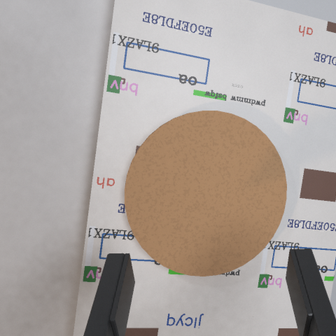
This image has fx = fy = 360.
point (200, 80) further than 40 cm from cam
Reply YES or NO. NO
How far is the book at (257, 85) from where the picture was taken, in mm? 193 mm
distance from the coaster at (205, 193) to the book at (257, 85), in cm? 6.5 cm
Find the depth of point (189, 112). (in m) 0.189 m
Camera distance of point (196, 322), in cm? 20.1 cm
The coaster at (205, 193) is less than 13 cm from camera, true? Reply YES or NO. NO
